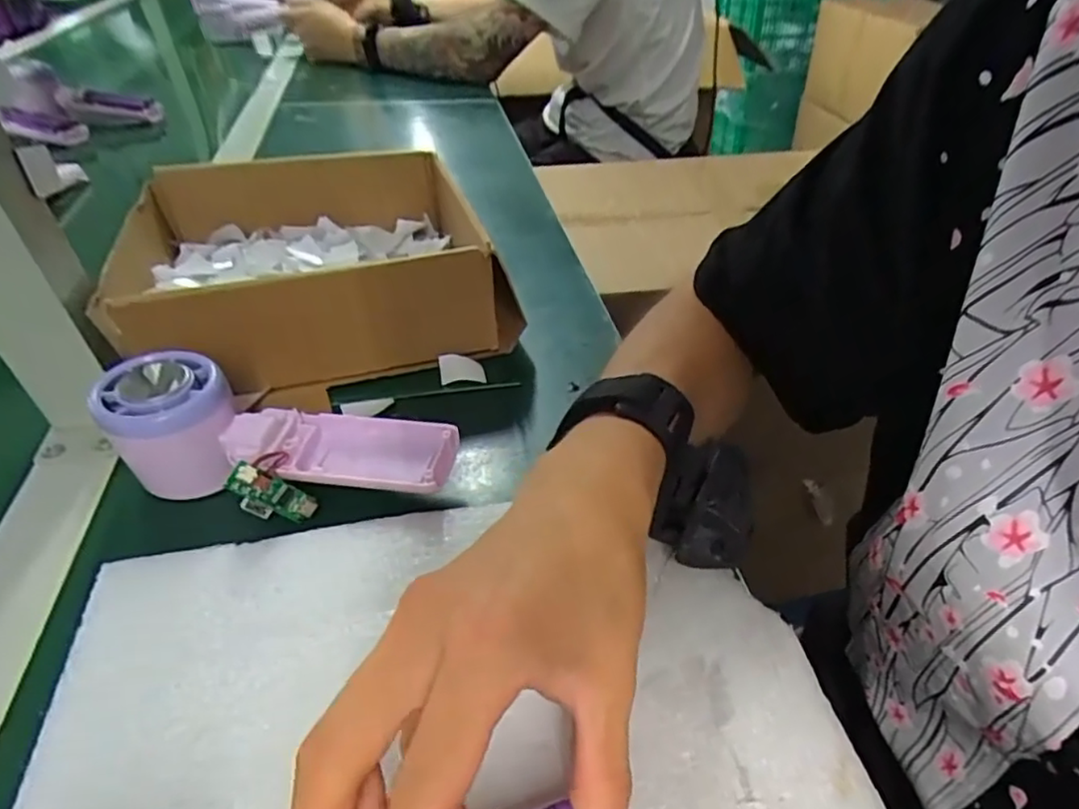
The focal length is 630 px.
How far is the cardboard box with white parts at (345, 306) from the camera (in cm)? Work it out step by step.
Opposite edges: (88, 311), (512, 284)
Physical size ≈ 29.2 cm
Size in the image = √((512 − 88)² + (311 − 284)²) = 425 px
Depth = focal length × physical size ÷ size in the image = 630 × 29.2 ÷ 425 = 43.3 cm
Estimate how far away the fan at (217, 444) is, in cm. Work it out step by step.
Opposite edges: (89, 390), (438, 490)
Physical size ≈ 17.8 cm
Size in the image = √((438 − 89)² + (490 − 390)²) = 363 px
Depth = focal length × physical size ÷ size in the image = 630 × 17.8 ÷ 363 = 30.9 cm
